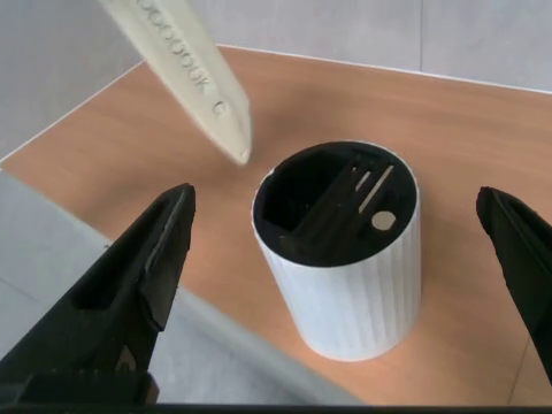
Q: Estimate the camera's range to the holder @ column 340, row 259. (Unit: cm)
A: 28.5 centimeters.
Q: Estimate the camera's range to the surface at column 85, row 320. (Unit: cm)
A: 7.4 centimeters.
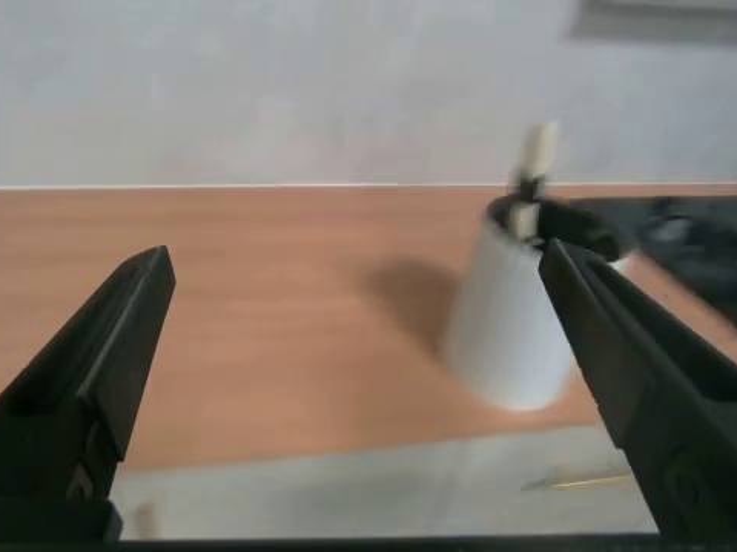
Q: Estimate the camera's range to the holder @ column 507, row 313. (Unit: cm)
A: 50.4 centimeters.
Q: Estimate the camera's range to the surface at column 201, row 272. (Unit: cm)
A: 67.1 centimeters.
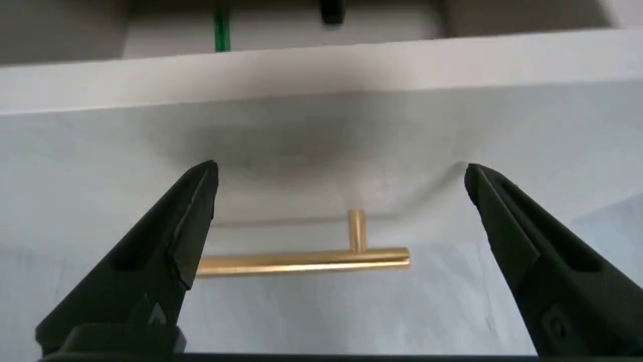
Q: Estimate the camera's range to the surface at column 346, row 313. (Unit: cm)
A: 24.0 centimeters.
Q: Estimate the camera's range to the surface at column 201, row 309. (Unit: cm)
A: 24.6 centimeters.
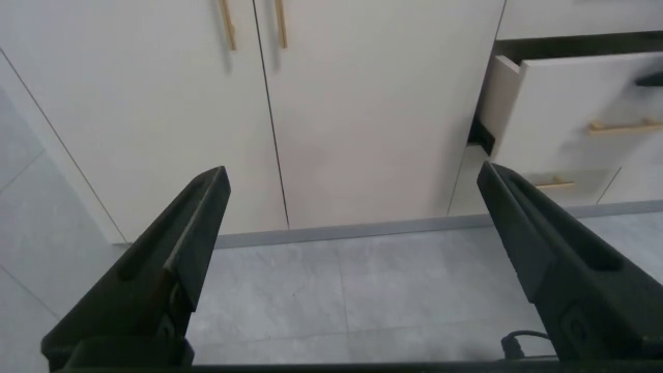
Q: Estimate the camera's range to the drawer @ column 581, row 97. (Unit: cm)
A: 57.1 centimeters.
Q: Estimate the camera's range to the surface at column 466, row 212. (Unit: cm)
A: 84.4 centimeters.
